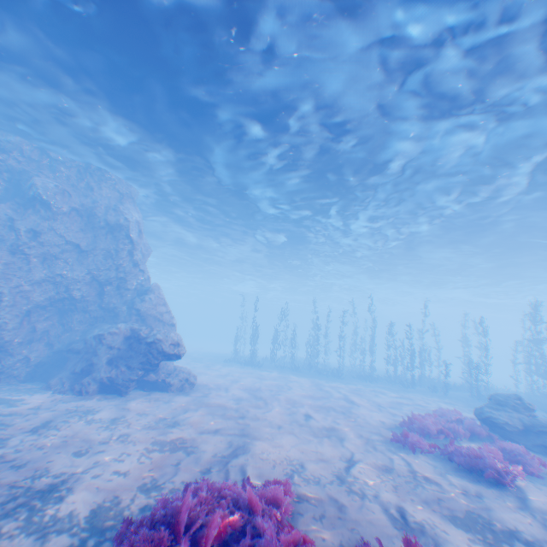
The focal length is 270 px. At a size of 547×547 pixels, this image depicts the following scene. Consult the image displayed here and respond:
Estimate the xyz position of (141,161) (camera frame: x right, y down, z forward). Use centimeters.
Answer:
(-794, -675, 1644)

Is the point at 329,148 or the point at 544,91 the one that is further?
the point at 329,148

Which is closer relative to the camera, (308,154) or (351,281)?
(308,154)

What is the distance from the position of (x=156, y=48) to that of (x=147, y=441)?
507 inches

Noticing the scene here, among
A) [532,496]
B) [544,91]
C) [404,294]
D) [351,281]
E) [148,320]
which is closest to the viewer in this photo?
[532,496]

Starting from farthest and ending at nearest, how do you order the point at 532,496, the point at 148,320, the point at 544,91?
the point at 148,320 > the point at 544,91 > the point at 532,496

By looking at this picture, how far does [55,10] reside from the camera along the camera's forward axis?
28.7ft

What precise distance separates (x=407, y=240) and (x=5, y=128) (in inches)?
1122

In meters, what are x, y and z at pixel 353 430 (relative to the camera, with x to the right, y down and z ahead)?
(3.15, 6.17, 10.77)

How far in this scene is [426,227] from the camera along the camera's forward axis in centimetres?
2147

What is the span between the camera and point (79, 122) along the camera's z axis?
45.0 feet

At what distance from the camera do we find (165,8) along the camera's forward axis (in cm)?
840

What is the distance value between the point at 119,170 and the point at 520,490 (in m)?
23.1

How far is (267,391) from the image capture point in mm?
16688

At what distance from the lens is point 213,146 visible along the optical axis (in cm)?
1448

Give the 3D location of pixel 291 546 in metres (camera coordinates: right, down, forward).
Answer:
(0.27, 4.18, 4.19)

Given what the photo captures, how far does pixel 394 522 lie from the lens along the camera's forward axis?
5.33m

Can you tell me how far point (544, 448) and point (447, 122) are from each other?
43.9 feet

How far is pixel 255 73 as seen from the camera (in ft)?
33.5

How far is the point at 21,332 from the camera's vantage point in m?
13.3

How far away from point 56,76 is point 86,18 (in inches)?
142

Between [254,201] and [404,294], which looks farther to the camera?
[404,294]

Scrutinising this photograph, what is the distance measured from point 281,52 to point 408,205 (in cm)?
1302
